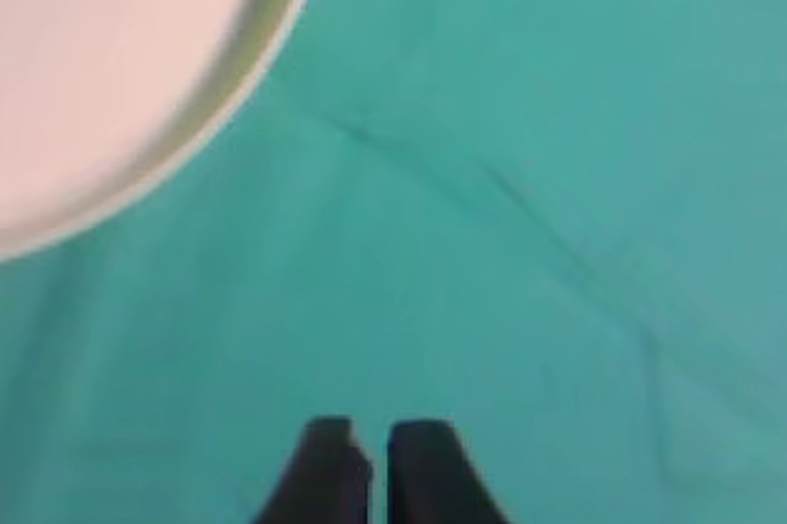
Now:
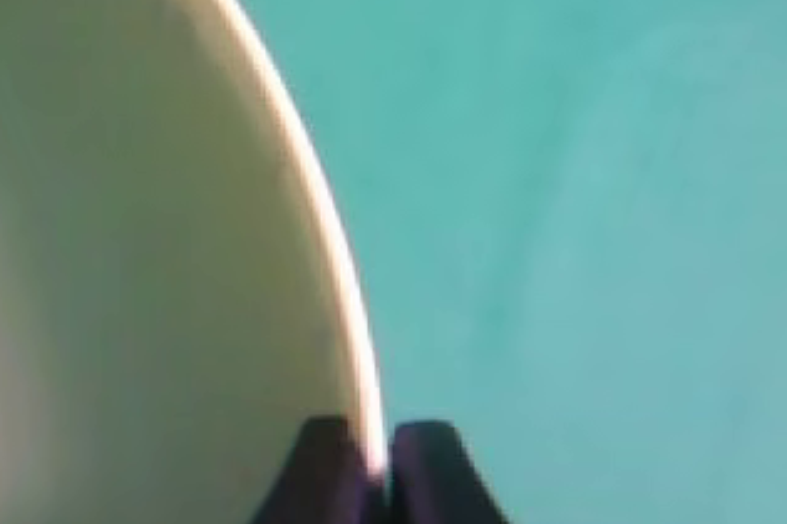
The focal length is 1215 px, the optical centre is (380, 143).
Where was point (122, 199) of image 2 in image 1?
out of view
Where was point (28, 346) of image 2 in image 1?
out of view
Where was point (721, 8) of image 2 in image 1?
out of view
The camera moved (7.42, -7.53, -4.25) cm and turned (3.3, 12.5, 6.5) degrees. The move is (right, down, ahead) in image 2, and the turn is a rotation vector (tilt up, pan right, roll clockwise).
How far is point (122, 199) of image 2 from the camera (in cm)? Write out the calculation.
Same point in image 1: out of view, so can't triangulate
Depth ≈ 13.8 cm
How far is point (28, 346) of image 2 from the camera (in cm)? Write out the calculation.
Same point in image 1: out of view, so can't triangulate
Depth ≈ 13.7 cm
